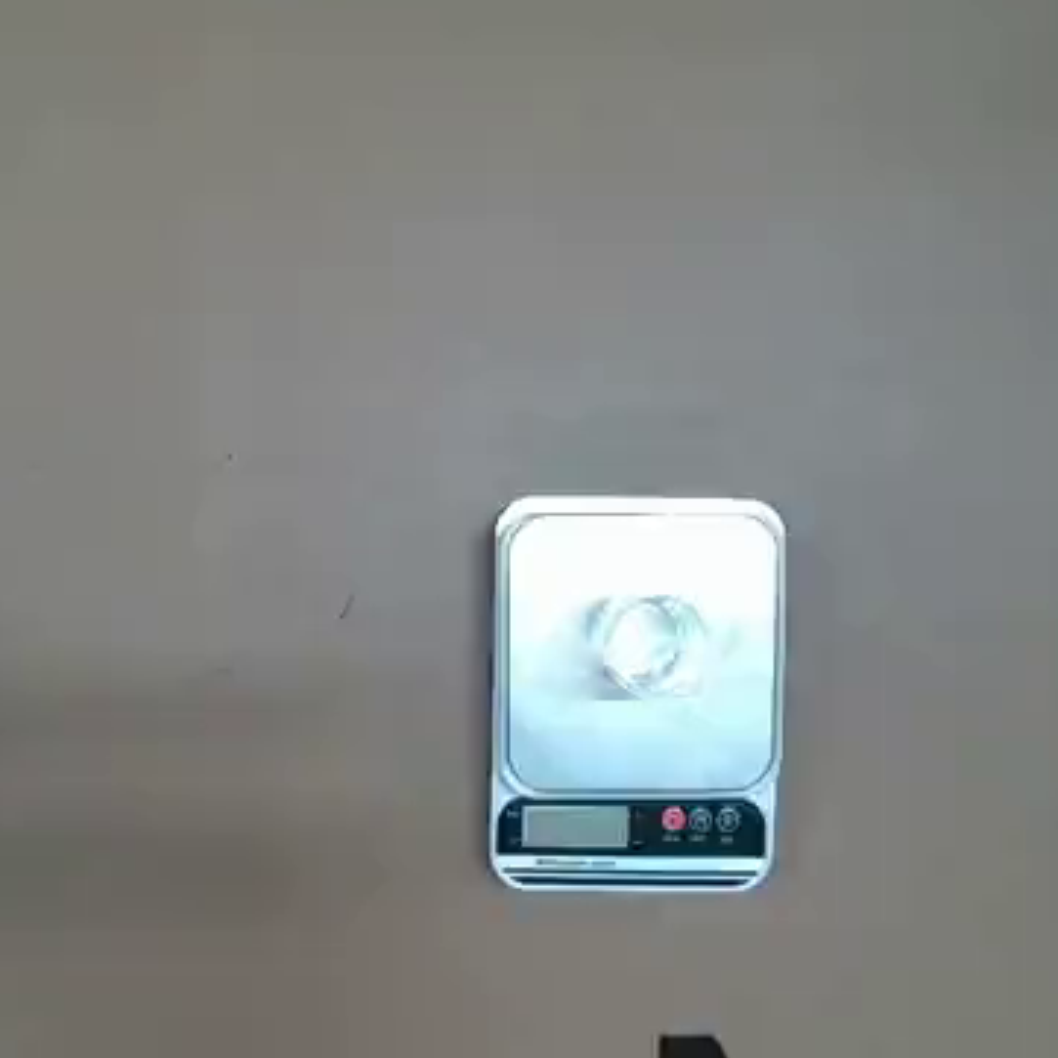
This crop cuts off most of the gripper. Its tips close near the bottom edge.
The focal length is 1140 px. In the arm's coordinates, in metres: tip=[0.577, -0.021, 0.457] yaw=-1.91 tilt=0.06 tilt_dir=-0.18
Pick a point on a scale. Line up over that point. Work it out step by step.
Scale: pixel (637, 655)
Where the gripper would land: (391, 701)
Gap right in the picture ≈ 0.123 m
Gap up in the picture ≈ 0.027 m
Picture right, in the arm's axes = (cos(yaw), sin(yaw)) = (cos(-1.91), sin(-1.91)) = (-0.333, -0.943)
Picture up, in the arm's axes = (-sin(yaw), cos(yaw)) = (0.943, -0.333)
Move = gap right × picture right + gap up × picture up = 0.123 × (-0.333, -0.943) + 0.027 × (0.943, -0.333) = (-0.015, -0.125) m
New position = tip + move = (0.577, -0.021) + (-0.015, -0.125) = (0.562, -0.146) m
Length of the move = √((-0.015)² + (-0.125)²) = 0.126 m
Lined up to begin with (within 0.02 m)? 0.126 ≥ 0.02, so no
